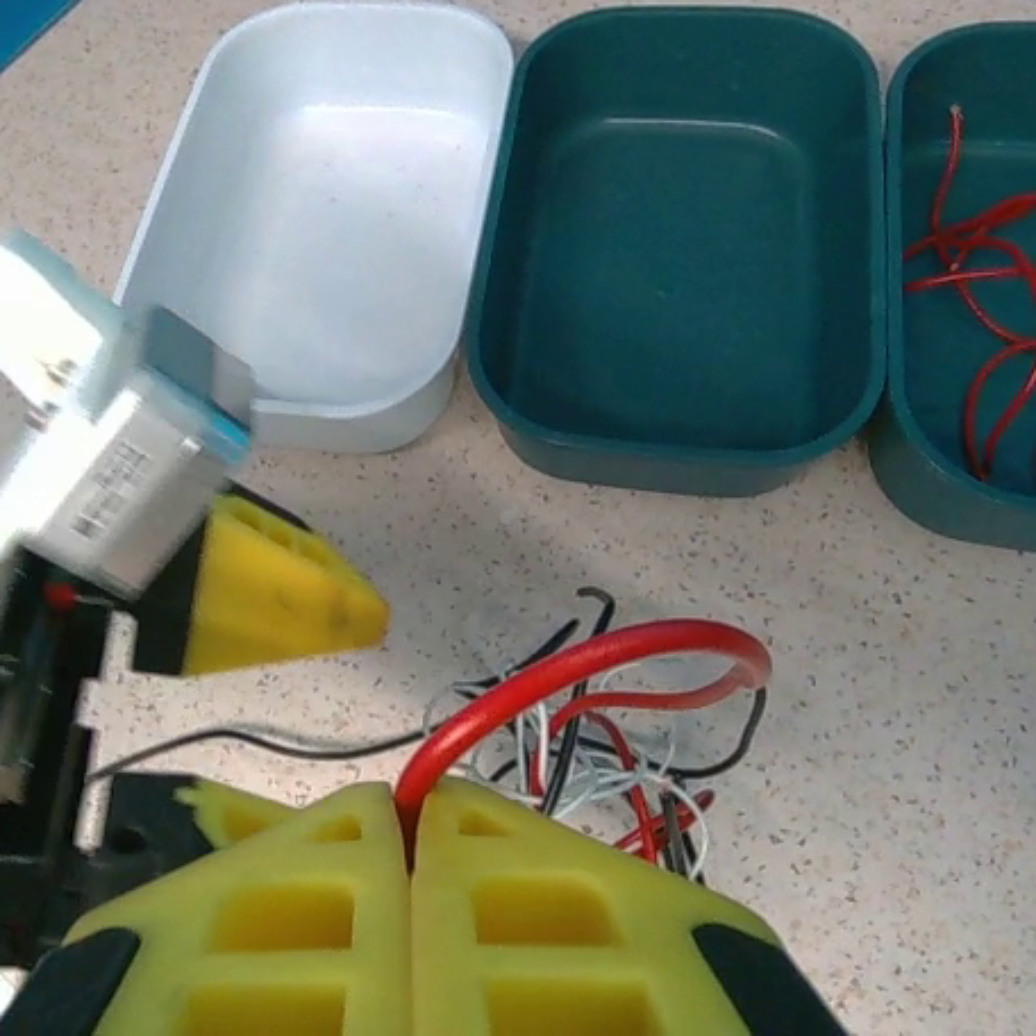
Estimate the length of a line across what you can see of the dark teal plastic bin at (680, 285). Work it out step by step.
Real span ≈ 16.4 cm
Opposite edges: (480, 251), (880, 251)
Span in pixels = 880 - 480 = 400 px
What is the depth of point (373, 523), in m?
0.416
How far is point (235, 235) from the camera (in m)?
0.484
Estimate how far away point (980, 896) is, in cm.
32.2
